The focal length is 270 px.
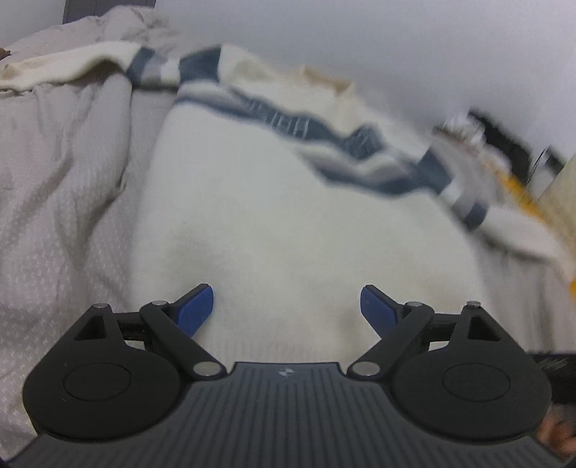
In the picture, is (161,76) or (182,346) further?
(161,76)

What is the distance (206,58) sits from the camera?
46.1 centimetres

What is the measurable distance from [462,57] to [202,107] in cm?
129.8

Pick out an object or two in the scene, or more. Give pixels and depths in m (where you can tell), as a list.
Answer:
- pale wall [396,43]: 0.959 m
- cream fluffy sweater [288,215]

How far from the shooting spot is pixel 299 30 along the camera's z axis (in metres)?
0.999

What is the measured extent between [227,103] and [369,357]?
1.120 feet

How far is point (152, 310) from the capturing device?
0.299ft

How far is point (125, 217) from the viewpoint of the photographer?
0.672ft

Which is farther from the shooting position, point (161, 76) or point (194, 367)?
point (161, 76)

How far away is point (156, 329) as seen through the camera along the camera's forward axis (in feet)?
0.258

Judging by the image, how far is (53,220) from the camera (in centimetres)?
14.0

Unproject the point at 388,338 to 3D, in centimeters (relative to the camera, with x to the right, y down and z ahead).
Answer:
(3.0, 3.3, 7.6)

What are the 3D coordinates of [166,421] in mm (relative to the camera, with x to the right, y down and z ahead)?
(-25, 39, 42)

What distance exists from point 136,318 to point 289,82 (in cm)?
60.7

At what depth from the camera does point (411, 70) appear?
3.366 feet

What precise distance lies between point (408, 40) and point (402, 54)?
0.079 metres

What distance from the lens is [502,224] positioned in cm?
47.5

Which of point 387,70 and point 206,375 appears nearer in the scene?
point 206,375
